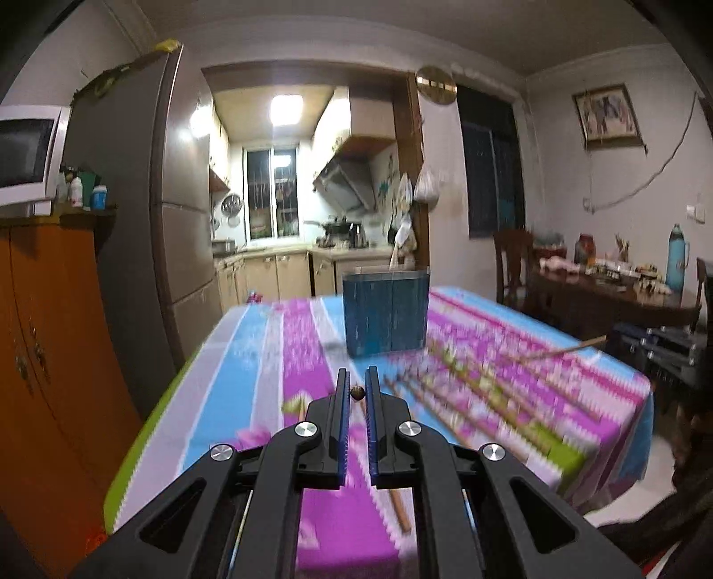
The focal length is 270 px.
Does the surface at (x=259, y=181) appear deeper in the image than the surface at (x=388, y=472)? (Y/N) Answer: Y
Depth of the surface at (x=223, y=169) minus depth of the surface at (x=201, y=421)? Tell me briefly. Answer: Around 2.3m deeper.
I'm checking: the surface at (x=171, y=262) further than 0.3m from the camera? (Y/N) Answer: Y
